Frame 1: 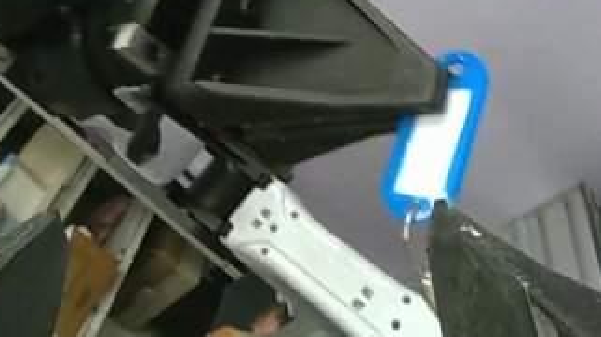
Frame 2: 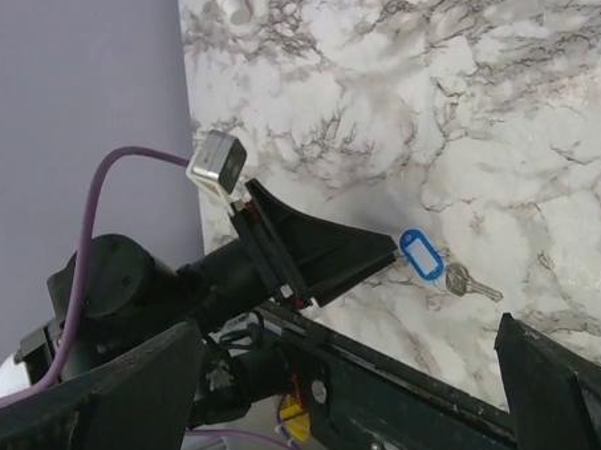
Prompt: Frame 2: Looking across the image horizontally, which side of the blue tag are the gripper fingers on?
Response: left

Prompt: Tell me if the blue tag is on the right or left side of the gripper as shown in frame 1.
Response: right

